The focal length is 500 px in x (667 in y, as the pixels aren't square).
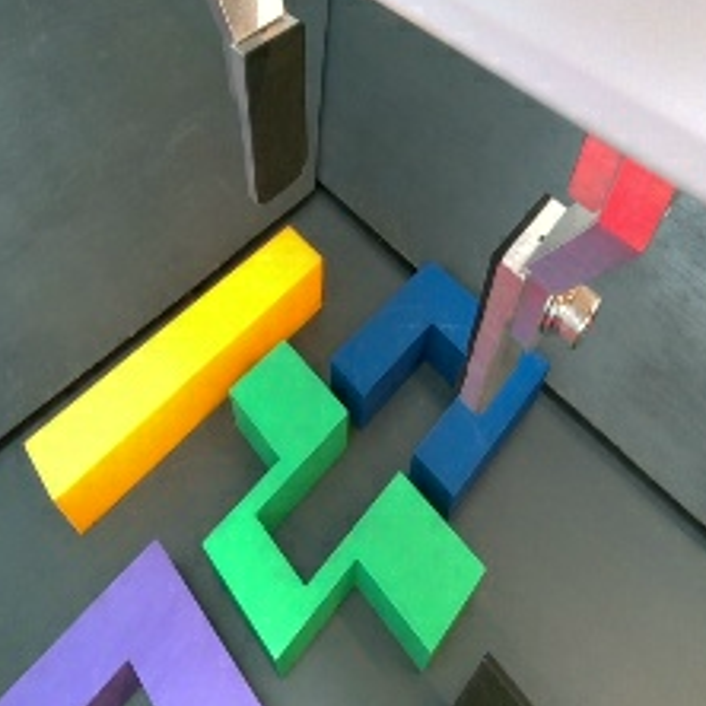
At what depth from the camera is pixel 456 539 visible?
26.3 centimetres

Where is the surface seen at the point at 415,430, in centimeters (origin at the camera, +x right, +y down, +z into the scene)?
(4.0, 3.9, 32.8)

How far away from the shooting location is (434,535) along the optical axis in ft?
0.86

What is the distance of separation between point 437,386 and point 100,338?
0.23 metres

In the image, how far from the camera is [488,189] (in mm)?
363

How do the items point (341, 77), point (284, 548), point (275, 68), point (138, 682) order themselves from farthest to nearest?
point (341, 77)
point (284, 548)
point (138, 682)
point (275, 68)

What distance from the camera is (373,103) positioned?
409 millimetres

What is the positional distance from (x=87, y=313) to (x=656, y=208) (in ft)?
1.11

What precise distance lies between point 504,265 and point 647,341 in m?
0.25

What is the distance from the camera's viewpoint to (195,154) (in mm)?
372

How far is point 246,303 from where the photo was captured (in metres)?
0.33

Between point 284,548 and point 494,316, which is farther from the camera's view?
point 284,548

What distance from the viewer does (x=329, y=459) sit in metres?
0.31

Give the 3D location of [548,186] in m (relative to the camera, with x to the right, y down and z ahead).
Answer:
(0.132, -0.085, 0.341)

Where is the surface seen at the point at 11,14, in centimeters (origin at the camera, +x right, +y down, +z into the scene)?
(-20.8, -15.5, 29.7)

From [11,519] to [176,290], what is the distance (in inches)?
6.08

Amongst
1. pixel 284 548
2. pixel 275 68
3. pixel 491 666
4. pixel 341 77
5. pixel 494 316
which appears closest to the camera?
pixel 494 316

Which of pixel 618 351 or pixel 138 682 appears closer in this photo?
pixel 138 682

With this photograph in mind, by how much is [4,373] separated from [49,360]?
1.01 inches

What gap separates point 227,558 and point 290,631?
44mm

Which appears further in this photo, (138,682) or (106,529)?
(106,529)

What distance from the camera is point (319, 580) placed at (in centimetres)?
25.0

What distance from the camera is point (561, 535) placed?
0.30 meters
